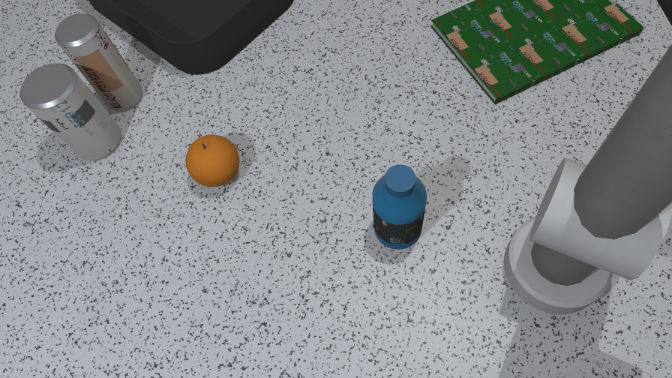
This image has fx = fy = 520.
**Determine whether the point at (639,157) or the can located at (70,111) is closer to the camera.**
It's the point at (639,157).

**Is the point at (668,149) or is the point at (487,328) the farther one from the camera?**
That would be the point at (487,328).

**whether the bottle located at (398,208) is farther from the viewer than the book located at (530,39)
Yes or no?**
no

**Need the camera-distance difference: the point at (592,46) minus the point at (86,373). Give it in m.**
The point at (592,46) is 0.124 metres farther back.

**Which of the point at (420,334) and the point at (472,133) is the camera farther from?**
The point at (472,133), it's more distant.

